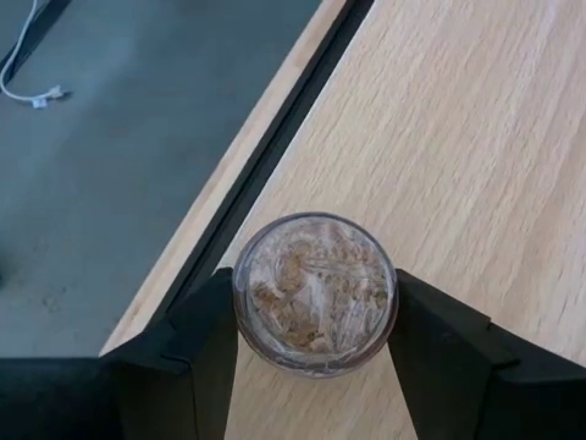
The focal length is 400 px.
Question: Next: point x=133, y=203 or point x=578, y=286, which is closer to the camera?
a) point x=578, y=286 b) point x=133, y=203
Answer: a

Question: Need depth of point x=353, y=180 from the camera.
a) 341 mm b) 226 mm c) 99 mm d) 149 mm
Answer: d

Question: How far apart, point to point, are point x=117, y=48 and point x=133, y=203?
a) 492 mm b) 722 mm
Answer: a

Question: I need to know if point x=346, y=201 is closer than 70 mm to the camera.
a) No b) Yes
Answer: a

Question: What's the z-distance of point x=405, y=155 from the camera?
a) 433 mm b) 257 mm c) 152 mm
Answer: c

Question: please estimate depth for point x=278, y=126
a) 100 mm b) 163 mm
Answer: b

